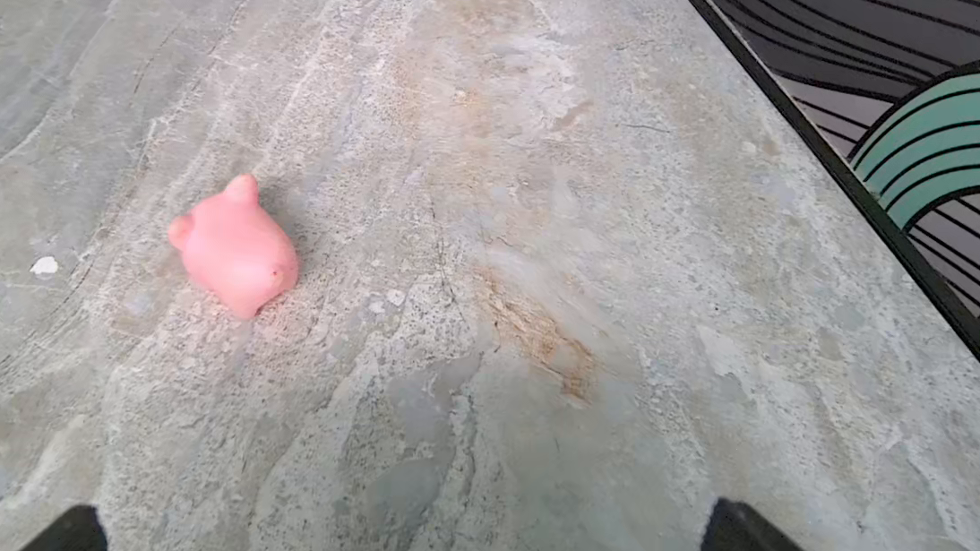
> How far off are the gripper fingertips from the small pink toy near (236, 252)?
114 mm
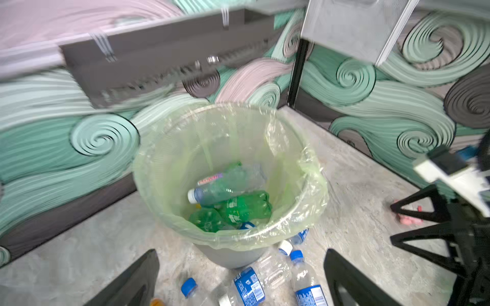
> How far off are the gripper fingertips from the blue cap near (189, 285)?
360 mm
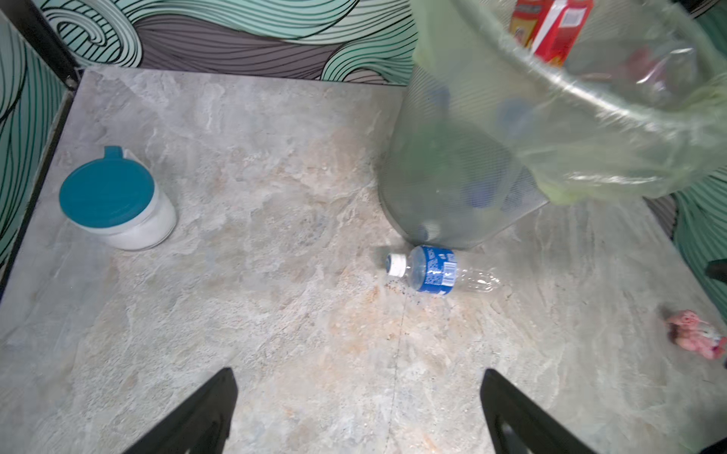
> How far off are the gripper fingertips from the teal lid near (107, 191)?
346 mm
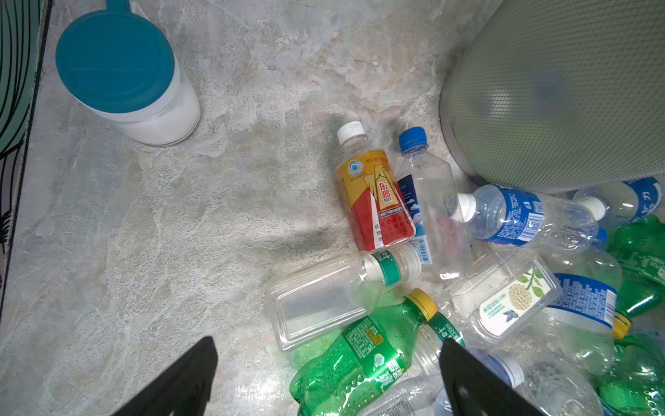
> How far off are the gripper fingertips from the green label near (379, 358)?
142 mm
